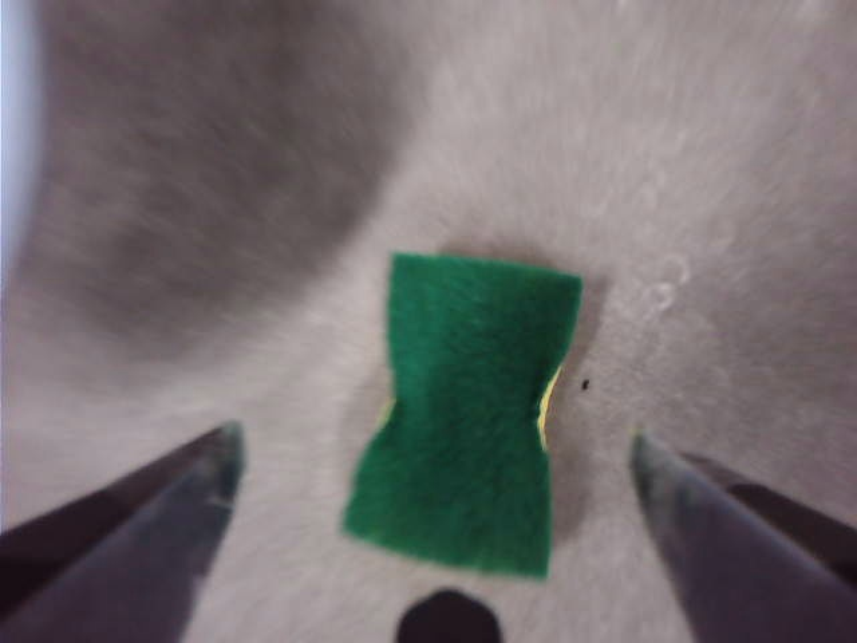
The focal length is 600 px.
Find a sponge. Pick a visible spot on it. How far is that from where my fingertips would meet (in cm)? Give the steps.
Where the fingertips would meet: at (438, 436), depth ≈ 13.4 cm
Sponge: at (469, 417), depth ≈ 19.9 cm
Forward = object depth - fingertip depth = 19.9 - 13.4 = 6.5 cm
Right of the fingertips ≈ 1.0 cm
Down from the fingertips ≈ 0.6 cm
Distance = sqrt(forward^2 + right^2 + down^2) = sqrt(6.5^2 + 1.0^2 + 0.6^2) = 6.6 cm
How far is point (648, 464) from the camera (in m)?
0.124
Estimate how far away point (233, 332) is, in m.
0.248
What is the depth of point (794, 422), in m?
0.218
